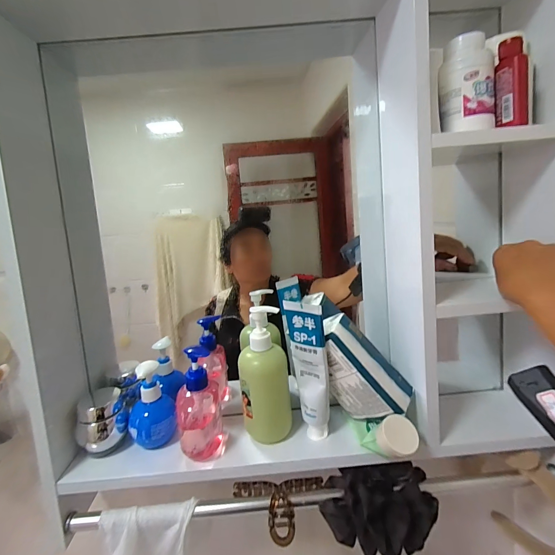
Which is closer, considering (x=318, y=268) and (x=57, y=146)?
(x=57, y=146)

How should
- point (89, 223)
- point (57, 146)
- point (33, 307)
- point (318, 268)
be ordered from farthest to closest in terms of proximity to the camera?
point (318, 268) > point (89, 223) > point (57, 146) > point (33, 307)

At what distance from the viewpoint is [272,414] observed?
0.450 meters

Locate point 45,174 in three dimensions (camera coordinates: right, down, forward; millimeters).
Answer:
(-326, -146, 386)

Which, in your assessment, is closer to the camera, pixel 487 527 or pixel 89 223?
pixel 89 223

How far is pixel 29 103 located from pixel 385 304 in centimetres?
59.4

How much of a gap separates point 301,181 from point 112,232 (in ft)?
3.969

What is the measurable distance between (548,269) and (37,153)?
632 millimetres

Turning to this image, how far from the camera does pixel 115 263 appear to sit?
1.793 metres

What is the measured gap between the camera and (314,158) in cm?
182.2

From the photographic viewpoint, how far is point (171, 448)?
1.484 feet

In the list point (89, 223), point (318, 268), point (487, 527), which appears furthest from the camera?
point (318, 268)

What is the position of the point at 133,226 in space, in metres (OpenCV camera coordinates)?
(-0.955, -0.343, 1.893)

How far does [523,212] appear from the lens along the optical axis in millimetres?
453

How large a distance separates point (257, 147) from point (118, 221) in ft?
3.174

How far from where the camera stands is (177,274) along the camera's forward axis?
78.33 inches

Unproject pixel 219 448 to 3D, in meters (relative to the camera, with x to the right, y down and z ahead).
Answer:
(-0.086, 0.237, 0.453)

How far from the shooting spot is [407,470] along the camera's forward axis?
46.4cm

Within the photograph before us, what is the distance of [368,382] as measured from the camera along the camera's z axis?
0.422m

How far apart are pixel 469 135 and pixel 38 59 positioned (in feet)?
1.946

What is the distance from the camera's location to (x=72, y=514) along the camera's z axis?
16.88 inches

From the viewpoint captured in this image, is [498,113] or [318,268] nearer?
[498,113]

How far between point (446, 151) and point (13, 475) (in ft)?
3.134
